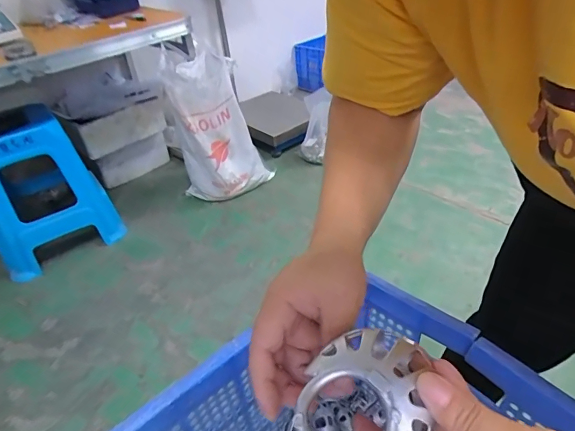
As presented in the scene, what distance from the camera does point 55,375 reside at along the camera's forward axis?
108.1cm

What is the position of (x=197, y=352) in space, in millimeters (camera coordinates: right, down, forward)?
(-253, 387, 1104)

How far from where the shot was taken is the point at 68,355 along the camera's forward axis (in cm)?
112.3

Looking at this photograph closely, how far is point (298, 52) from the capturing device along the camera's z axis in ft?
6.940

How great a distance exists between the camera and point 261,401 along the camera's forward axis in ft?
0.791

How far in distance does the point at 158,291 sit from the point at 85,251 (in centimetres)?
40.4

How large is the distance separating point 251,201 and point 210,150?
27.6 centimetres

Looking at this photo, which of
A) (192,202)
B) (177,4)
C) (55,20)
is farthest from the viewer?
(192,202)

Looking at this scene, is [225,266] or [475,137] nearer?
[225,266]

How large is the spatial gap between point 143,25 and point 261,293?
898 mm

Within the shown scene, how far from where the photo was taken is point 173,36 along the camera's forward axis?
122.0cm

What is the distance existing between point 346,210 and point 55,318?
4.062 ft

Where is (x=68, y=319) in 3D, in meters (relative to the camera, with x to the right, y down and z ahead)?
(-0.687, 0.326, 1.229)

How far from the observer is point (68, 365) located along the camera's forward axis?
1099mm

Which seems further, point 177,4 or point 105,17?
point 177,4

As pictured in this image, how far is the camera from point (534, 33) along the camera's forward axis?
0.185m

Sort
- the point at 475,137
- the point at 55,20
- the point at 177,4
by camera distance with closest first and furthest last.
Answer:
the point at 55,20, the point at 177,4, the point at 475,137

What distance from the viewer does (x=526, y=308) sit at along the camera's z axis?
1.752 ft

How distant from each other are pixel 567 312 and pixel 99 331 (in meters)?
1.176

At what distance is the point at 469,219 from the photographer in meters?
1.413

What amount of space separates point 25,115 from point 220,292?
79.5cm

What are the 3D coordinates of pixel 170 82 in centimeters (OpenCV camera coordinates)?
(-35.1, -40.0, 117.9)

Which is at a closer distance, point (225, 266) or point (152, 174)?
point (225, 266)
